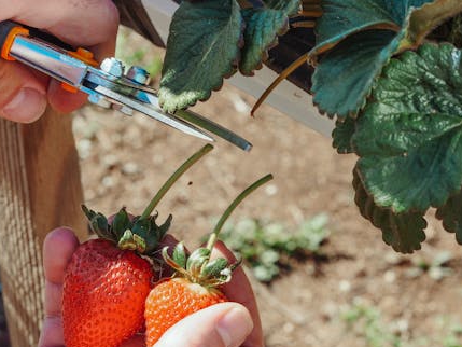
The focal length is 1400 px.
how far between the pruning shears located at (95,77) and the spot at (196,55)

Approximately 7.9 centimeters.

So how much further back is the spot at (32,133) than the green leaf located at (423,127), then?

19.9 centimeters behind.

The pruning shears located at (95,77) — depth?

59.5 centimeters, roughly.

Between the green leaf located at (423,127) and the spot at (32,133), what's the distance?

About 25.6 centimeters, straight-line.

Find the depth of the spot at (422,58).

The camera is 49.1 centimeters from the spot at (422,58).

